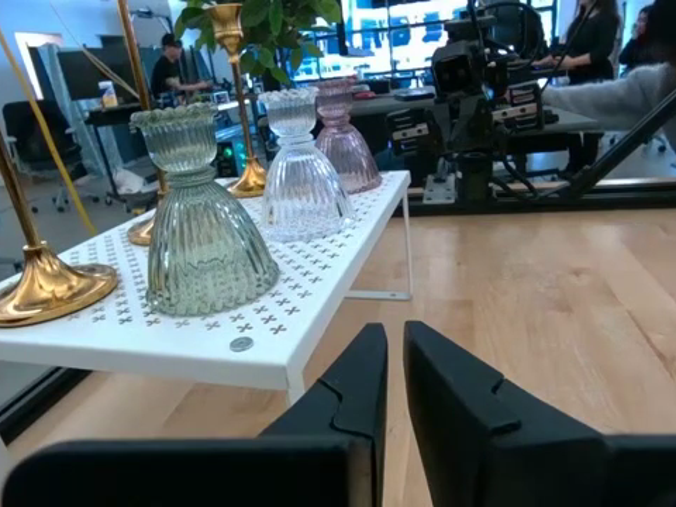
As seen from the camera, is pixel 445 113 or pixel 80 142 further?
pixel 80 142

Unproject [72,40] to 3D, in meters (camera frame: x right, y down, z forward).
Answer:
(-2.489, -2.002, 4.301)

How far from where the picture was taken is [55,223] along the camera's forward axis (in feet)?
13.581

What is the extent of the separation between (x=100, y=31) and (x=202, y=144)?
16.965 ft

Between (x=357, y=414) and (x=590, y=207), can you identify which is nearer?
(x=357, y=414)

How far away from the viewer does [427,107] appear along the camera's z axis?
1.828 ft

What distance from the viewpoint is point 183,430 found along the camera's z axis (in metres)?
0.342

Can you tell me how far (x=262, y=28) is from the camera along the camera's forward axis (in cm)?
52.6

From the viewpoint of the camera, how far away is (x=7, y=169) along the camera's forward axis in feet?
0.736

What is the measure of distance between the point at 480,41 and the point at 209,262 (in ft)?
1.570

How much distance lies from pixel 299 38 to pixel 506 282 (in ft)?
1.244

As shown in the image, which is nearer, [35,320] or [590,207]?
[35,320]

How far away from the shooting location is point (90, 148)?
454.0cm

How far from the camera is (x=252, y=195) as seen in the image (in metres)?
0.418

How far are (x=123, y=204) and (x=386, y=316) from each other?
453.2cm

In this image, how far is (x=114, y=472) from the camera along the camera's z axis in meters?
0.036

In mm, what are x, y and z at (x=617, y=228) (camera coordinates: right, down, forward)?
(377, -33, 604)
